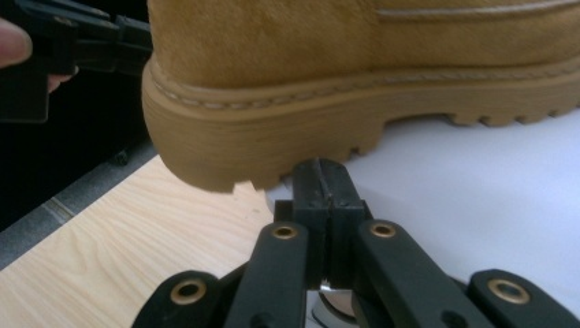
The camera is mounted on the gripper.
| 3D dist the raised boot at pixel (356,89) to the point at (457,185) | 59 mm |
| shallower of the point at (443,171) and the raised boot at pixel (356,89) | the raised boot at pixel (356,89) |
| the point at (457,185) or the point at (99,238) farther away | the point at (99,238) |
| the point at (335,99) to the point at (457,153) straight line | 69 mm |
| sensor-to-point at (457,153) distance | 127 mm |
